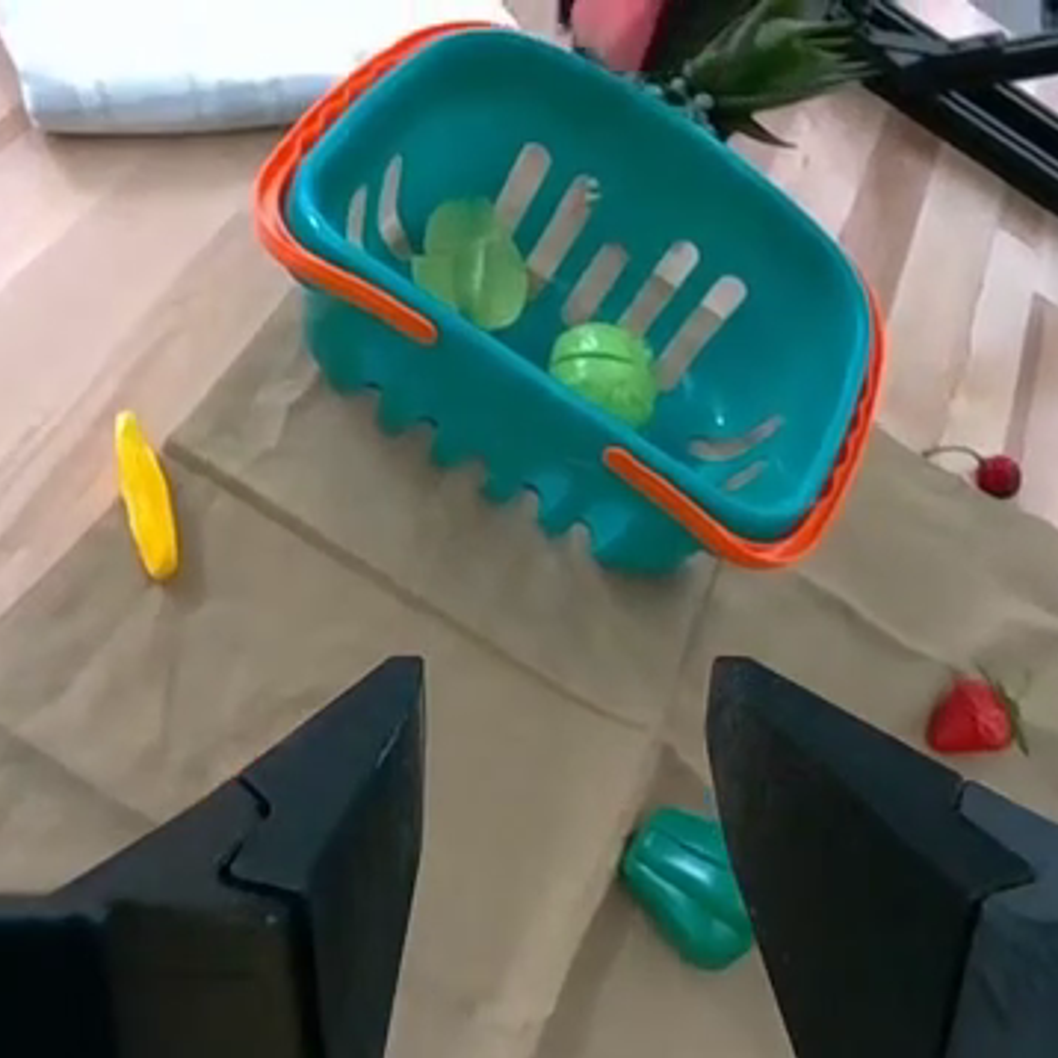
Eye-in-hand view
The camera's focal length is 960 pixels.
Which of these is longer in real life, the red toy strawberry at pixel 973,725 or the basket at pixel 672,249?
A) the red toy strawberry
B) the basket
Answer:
B)
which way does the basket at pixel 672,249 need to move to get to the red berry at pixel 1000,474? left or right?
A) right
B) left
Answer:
A)
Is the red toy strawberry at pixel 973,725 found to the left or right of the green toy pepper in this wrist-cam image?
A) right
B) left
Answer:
A)
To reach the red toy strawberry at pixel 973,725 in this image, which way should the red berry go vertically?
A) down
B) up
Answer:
A)
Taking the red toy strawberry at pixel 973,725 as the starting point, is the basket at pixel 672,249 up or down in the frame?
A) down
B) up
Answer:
B)
